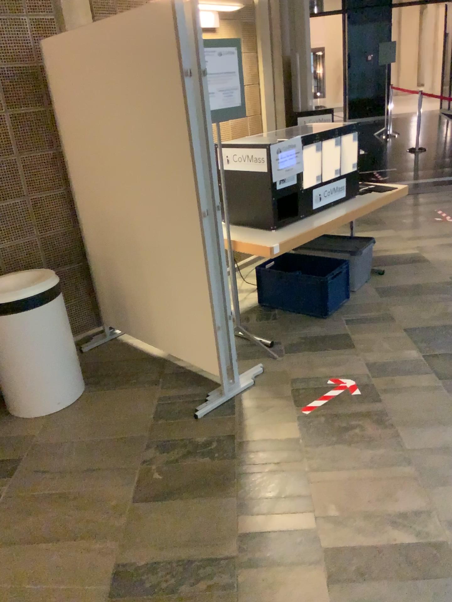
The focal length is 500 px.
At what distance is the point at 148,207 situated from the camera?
2633mm

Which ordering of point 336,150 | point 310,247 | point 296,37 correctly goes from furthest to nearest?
point 296,37 → point 310,247 → point 336,150

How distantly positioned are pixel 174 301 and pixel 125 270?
478 millimetres

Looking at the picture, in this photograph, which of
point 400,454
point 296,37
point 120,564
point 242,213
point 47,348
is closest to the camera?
point 120,564

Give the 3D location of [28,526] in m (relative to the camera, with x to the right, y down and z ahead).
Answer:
(-0.81, 0.96, 2.05)

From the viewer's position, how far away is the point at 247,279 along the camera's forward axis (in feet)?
12.5

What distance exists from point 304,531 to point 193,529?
43 centimetres

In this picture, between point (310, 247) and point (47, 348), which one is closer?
point (47, 348)

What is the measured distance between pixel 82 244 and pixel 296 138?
160 cm

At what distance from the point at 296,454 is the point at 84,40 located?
7.54 feet

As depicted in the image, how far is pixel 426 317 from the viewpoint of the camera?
3324 millimetres

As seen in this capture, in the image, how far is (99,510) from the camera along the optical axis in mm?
2088

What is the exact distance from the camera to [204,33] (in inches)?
104

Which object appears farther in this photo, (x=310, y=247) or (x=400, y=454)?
(x=310, y=247)

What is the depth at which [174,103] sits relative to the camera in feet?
7.29

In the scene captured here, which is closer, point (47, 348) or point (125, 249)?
point (47, 348)

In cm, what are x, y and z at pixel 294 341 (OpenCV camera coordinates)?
(46, 31, 329)

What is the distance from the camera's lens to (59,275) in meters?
3.38

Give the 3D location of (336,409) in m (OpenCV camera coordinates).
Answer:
(0.57, 0.59, 2.56)

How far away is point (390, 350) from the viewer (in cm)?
303

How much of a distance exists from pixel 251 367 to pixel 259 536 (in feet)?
3.97

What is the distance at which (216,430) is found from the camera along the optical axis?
8.23ft

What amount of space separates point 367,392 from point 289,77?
11.5 ft
